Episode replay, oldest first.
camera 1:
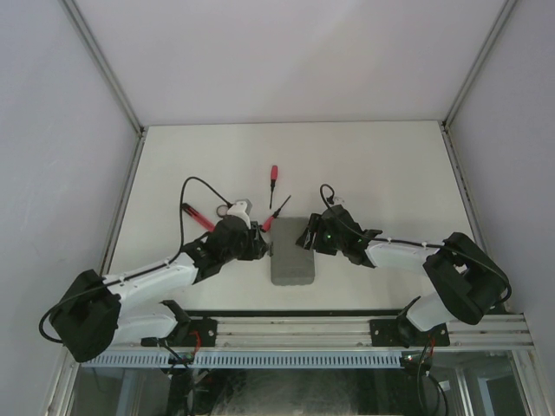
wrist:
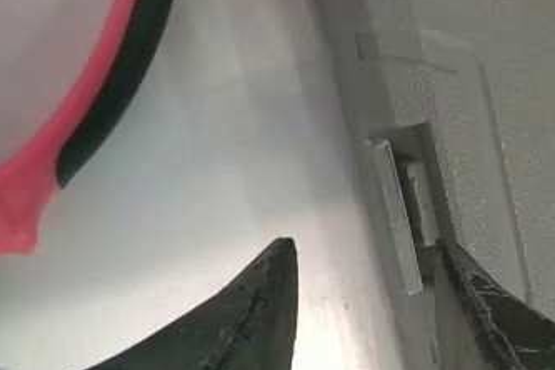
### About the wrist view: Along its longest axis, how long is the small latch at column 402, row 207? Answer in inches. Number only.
1.5

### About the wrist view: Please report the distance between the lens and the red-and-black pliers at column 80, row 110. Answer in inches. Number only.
6.3

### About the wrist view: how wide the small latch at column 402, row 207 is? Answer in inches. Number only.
0.5

